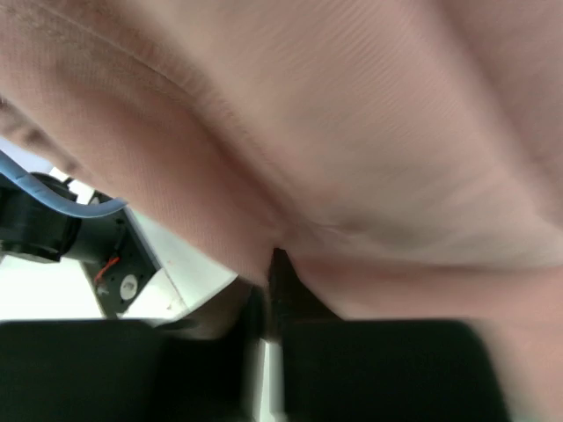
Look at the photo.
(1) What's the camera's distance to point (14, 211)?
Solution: 0.338m
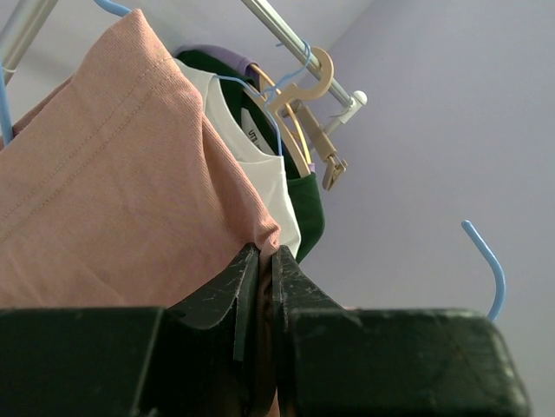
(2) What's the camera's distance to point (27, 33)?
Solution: 0.285m
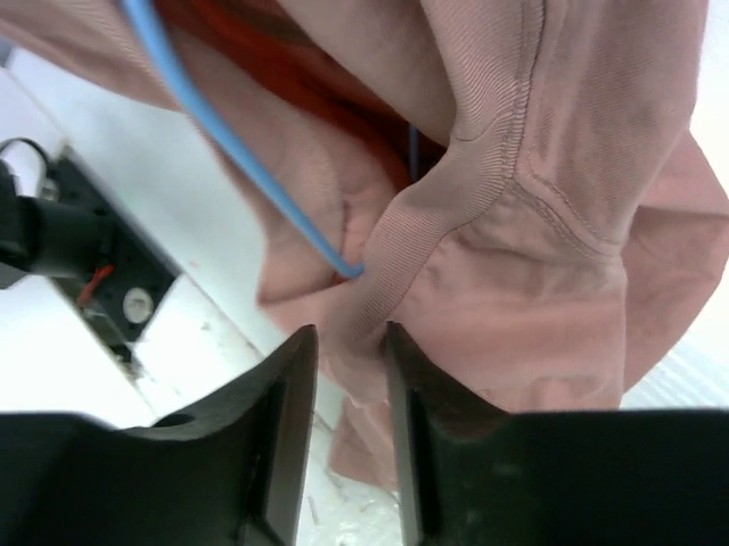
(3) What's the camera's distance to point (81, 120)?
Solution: 0.433m
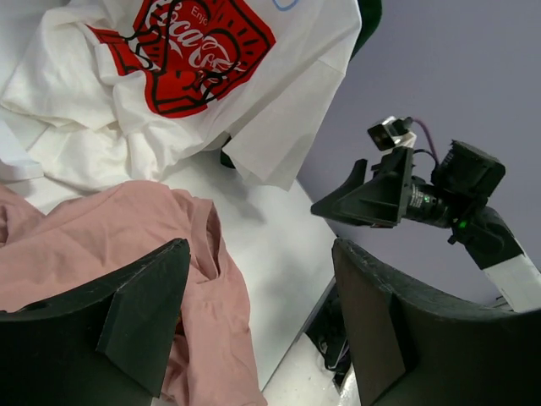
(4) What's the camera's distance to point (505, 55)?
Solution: 0.619m
